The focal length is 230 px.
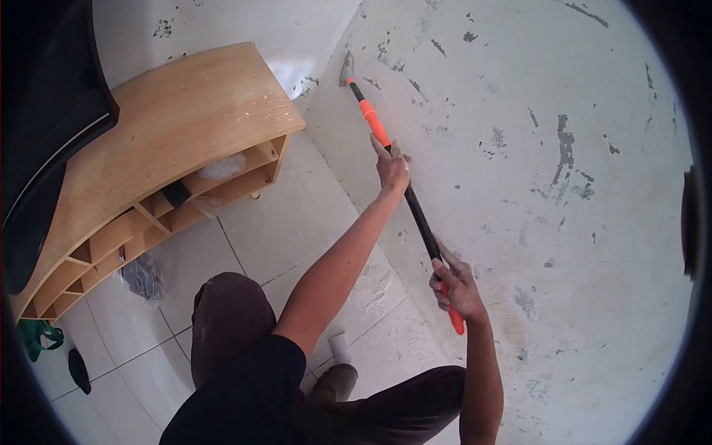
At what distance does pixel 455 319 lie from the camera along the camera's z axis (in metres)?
0.375

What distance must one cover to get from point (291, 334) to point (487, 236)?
1.500 ft

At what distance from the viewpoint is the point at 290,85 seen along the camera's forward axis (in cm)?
59.5

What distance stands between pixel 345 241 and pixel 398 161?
0.183 meters

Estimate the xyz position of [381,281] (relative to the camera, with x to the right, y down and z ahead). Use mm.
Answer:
(103, 201, 767)

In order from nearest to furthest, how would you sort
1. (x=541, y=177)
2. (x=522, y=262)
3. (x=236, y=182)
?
1. (x=541, y=177)
2. (x=522, y=262)
3. (x=236, y=182)

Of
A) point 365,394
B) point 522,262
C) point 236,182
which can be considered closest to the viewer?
point 522,262

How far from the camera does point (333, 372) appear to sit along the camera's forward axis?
1.886ft

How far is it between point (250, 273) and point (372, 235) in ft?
1.336

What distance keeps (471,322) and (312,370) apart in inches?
19.53

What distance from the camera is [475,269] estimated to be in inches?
20.72

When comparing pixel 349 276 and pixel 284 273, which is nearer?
pixel 349 276

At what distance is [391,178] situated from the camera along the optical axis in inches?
16.40

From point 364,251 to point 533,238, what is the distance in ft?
1.169

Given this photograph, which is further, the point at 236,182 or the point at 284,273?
the point at 284,273

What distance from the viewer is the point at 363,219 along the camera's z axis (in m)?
0.391

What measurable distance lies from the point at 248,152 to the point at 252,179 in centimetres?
11.0

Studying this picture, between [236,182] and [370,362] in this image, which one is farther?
[370,362]

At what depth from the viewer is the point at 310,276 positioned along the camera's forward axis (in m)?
0.339

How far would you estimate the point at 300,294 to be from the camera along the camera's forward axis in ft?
1.063

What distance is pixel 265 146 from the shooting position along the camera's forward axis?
1.479ft

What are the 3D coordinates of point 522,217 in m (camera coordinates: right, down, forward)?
(0.350, -0.013, 0.372)

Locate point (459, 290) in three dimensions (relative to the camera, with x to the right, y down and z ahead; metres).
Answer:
(0.187, 0.116, 0.352)
